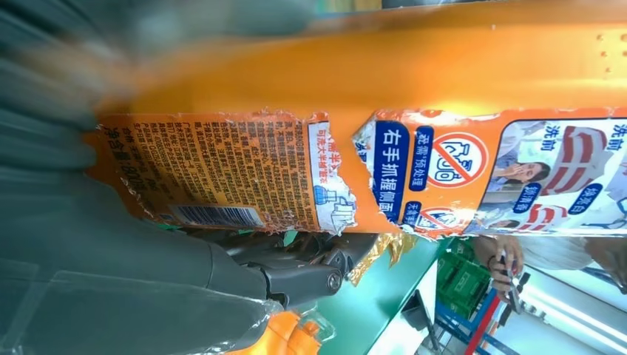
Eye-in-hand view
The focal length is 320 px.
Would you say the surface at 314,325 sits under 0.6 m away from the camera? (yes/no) Yes.
